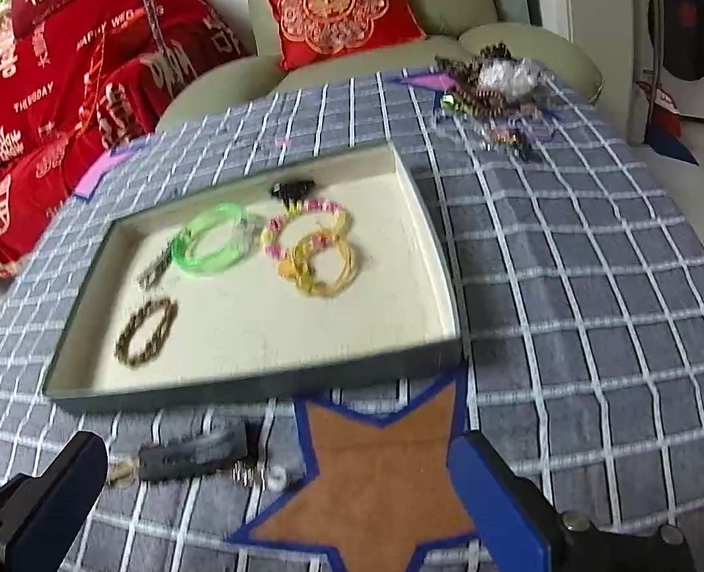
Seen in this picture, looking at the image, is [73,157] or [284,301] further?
[73,157]

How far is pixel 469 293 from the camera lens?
0.264 meters

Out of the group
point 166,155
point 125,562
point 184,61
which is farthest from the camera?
point 184,61

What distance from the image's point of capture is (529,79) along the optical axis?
0.390 metres

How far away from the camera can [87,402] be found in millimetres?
229

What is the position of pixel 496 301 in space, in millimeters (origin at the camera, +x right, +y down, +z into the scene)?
(95, 9, 255)

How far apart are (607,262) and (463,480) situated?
23.9 cm

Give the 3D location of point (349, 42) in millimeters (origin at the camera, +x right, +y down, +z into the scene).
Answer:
(21, -647, 947)

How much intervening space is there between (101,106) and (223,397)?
1.043 meters

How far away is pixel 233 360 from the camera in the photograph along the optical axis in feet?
0.850

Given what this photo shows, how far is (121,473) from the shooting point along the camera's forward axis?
0.699 feet

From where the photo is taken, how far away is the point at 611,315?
0.756 ft

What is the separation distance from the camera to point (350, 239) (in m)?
0.314

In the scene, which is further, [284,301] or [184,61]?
[184,61]

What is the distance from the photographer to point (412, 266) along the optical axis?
0.286m

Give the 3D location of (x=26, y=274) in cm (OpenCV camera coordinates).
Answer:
(-42.7, -2.5, 41.3)

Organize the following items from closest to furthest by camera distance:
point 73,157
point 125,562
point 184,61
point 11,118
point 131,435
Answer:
point 125,562, point 131,435, point 73,157, point 184,61, point 11,118

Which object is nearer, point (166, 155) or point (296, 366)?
point (296, 366)

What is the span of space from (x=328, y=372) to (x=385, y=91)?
42.0 cm

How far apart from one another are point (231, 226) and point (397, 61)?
721mm

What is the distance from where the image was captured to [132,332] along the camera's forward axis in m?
0.293

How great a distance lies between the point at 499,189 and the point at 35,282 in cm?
52.8

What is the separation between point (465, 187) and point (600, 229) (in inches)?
4.79
